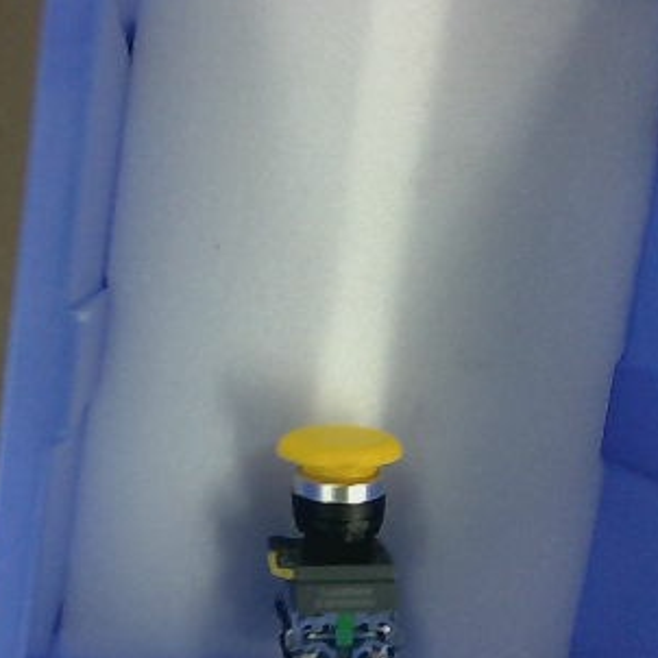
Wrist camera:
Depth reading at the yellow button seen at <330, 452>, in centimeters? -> 30.6 centimeters
